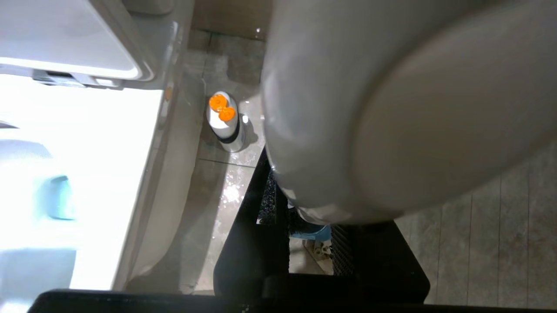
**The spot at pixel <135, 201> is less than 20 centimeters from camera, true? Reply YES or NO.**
NO.

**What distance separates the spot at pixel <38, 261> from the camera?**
44.9 centimeters.

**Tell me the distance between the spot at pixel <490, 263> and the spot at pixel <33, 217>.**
100.3 centimeters.

